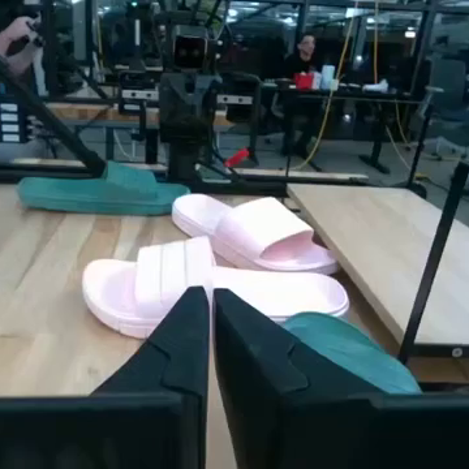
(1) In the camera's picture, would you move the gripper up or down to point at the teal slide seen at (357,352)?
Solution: Down.
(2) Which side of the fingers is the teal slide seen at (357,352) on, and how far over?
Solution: 11.4 cm to the right.
